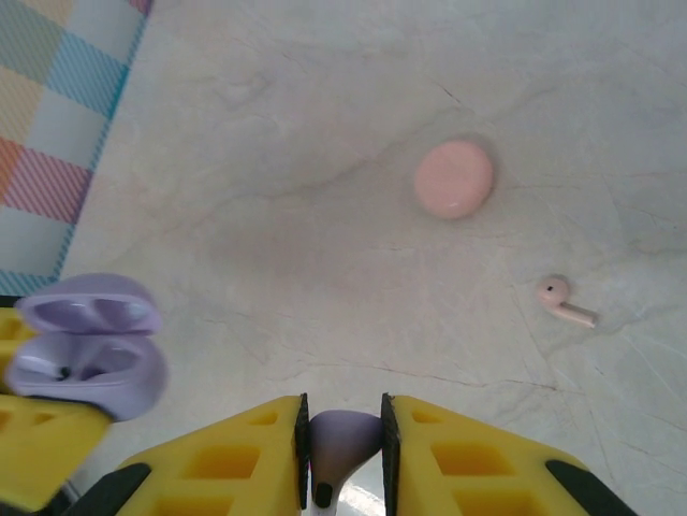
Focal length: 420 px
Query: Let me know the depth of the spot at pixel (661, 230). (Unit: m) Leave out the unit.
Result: 0.206
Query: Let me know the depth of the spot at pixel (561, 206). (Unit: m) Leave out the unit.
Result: 0.235
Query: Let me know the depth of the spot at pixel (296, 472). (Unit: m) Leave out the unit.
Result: 0.074
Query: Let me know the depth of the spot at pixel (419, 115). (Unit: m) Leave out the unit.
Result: 0.303
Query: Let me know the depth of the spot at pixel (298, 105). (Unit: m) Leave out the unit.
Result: 0.380
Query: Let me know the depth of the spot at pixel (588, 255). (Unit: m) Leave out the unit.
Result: 0.222
